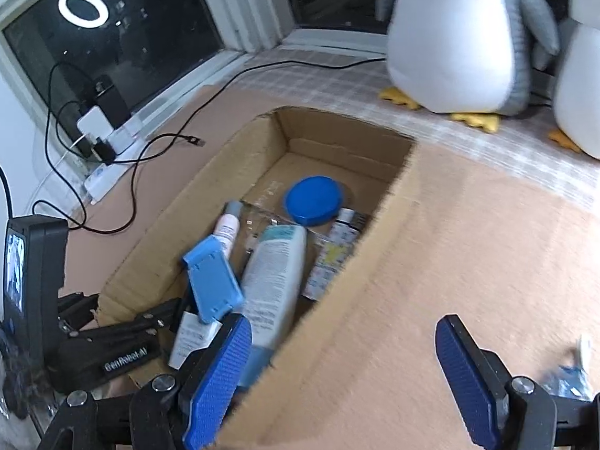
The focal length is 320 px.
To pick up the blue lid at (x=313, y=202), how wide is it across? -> 5.0 cm.
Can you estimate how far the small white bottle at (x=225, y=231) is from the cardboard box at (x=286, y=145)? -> 12.2 cm.
